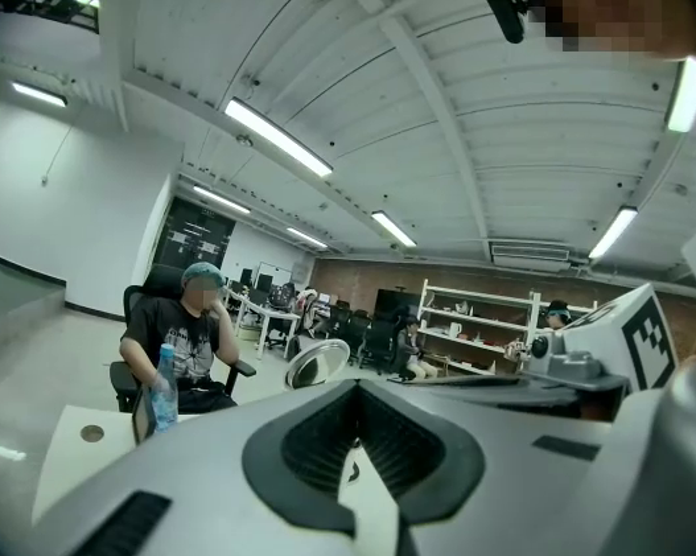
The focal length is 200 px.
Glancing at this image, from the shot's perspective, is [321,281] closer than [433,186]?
No

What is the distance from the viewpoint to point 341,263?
573.9 centimetres

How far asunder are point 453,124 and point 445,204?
1.57 m

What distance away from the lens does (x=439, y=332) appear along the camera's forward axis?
3.50 meters

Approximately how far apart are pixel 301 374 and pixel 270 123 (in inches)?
79.17

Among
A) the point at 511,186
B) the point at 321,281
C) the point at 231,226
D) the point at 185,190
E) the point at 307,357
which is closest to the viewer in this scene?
the point at 307,357

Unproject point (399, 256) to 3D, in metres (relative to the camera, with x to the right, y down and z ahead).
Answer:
(1.279, -0.532, 4.834)

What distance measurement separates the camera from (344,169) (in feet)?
8.44

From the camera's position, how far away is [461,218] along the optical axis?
2897mm

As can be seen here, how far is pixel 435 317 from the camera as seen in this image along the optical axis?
3.98 meters

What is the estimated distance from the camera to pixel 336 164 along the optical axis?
2489 millimetres

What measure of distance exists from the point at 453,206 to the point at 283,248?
3.99 m

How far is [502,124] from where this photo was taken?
46.98 inches

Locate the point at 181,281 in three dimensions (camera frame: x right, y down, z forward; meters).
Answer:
(-0.947, 0.016, 0.953)

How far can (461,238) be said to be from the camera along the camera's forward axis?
11.509 feet

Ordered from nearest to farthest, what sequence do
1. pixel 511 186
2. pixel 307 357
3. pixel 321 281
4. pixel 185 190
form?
pixel 307 357 < pixel 511 186 < pixel 185 190 < pixel 321 281

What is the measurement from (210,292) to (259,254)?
4292 mm

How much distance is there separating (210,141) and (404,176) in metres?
2.88

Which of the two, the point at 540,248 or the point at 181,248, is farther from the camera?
the point at 181,248

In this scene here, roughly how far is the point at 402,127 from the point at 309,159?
974 millimetres

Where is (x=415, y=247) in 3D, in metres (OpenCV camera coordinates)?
(1.600, -0.733, 4.560)

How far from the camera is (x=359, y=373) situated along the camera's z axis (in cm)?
346.6

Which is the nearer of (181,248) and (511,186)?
(511,186)
